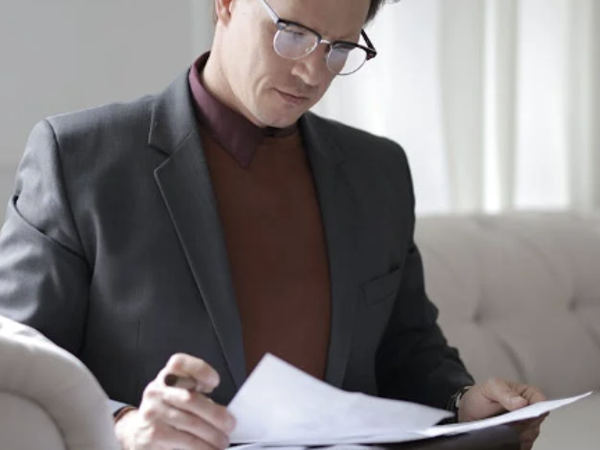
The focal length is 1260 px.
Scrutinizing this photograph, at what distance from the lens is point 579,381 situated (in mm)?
2574

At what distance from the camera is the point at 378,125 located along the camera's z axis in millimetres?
2825

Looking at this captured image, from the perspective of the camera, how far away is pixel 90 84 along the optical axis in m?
2.34

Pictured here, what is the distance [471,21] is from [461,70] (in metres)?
0.12

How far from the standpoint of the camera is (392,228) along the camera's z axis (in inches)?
68.7

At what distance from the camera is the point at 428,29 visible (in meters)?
2.86

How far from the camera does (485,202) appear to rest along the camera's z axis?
311 cm

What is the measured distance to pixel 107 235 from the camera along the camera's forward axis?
4.85ft

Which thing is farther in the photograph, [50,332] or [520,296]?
[520,296]

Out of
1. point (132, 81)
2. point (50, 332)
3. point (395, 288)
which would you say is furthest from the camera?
point (132, 81)

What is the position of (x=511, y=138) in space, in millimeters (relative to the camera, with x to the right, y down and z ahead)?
(516, -211, 3053)

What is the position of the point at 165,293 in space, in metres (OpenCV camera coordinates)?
(-0.16, 0.08, 1.48)

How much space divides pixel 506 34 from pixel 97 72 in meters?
1.14

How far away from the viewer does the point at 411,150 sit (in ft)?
9.44

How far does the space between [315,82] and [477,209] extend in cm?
149

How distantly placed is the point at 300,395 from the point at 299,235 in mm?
391

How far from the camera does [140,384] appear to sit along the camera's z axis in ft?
4.81

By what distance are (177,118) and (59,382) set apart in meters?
0.49

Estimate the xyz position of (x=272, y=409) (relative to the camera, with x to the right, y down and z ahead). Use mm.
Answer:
(-27, 185, 1272)

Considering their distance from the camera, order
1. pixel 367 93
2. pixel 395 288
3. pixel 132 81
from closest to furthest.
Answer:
1. pixel 395 288
2. pixel 132 81
3. pixel 367 93

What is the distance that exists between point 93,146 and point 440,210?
149cm

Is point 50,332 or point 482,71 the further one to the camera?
point 482,71
